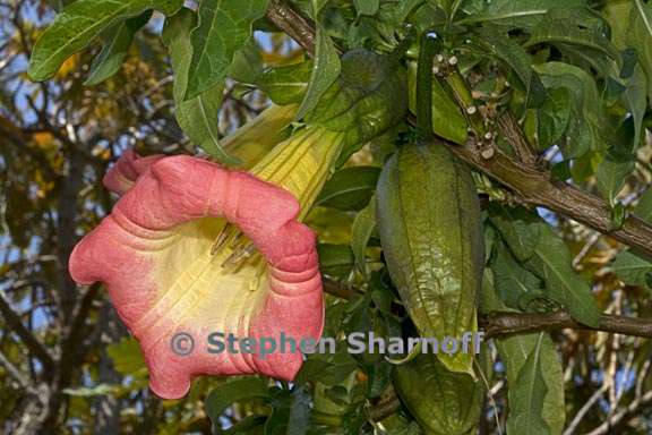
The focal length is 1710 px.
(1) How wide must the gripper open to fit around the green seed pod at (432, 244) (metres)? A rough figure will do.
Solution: 0.04 m
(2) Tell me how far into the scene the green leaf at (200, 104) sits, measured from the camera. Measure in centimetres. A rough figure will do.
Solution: 73 cm
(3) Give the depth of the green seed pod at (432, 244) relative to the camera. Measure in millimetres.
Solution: 732 mm
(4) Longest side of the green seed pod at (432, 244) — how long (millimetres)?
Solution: 99 mm
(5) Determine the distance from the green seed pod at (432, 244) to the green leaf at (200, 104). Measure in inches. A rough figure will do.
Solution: 5 in
